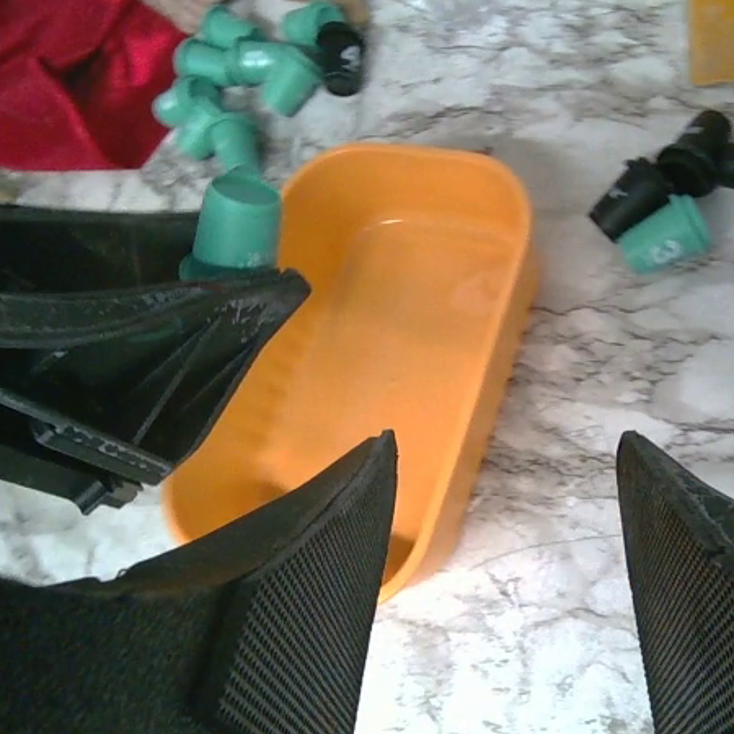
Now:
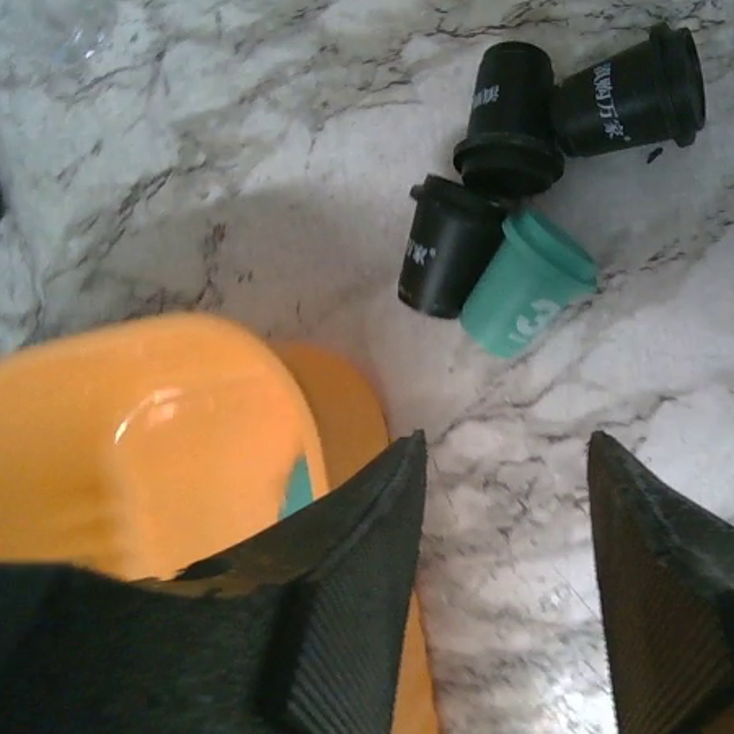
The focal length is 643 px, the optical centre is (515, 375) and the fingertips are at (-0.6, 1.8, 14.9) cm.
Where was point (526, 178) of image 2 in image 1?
[693, 180]
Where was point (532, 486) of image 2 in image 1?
[609, 359]
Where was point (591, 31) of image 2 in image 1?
out of view
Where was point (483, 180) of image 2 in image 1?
[671, 169]
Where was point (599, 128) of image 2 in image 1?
out of view
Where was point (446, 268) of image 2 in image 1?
[630, 206]
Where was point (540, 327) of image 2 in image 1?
[664, 261]
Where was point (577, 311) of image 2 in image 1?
[683, 270]
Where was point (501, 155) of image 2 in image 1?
[688, 159]
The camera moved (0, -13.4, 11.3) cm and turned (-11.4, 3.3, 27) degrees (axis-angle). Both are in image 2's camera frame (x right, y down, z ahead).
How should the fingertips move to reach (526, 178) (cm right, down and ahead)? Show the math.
In image 1: (693, 180)
Lens distortion: small
Corrected for the turn = (693, 180) rotated by (11.4, -3.3, -27) degrees = (522, -22)
Shift in y = -22 − 178 = -200 px
Pixels from centre = -22 − 375 = -397 px
Depth = (focal length × move down − pixels from centre × move ahead) / shift = (643 × (-13.4) − (-397) × 11.3) / (-200) = (-8616.2 − (-4486.1)) / (-200) = -4130.1 / (-200) = 20.7 cm
Right of the camera = (x − centre x) × depth / focal length = (526 − 515) × 20.7 / 643 = 0.4 cm
Down from the camera = (y − centre y) × depth / focal length = (178 − 375) × 20.7 / 643 = -6.3 cm
Offset = (right, down, depth) − fingertips = (0.4, -6.3, 20.7) − (-0.6, 1.8, 14.9) = (1.0, -8.1, 5.8) cm
Would the fingertips close on that exact spot? no
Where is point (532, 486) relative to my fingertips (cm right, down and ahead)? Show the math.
In image 1: (609, 359)
Lens distortion: small
Corrected for the turn = (609, 359) rotated by (11.4, -3.3, -27) degrees = (527, 200)
Shift in y = 200 − 486 = -286 px
Pixels from centre = 200 − 375 = -175 px
Depth = (focal length × move down − pixels from centre × move ahead) / shift = (643 × (-13.4) − (-175) × 11.3) / (-286) = (-8616.2 − (-1977.5)) / (-286) = -6638.7 / (-286) = 23.2 cm
Right of the camera = (x − centre x) × depth / focal length = (532 − 515) × 23.2 / 643 = 0.6 cm
Down from the camera = (y − centre y) × depth / focal length = (486 − 375) × 23.2 / 643 = 4.0 cm
Offset = (right, down, depth) − fingertips = (0.6, 4.0, 23.2) − (-0.6, 1.8, 14.9) = (1.2, 2.2, 8.3) cm
Would the fingertips close on that exact spot? no
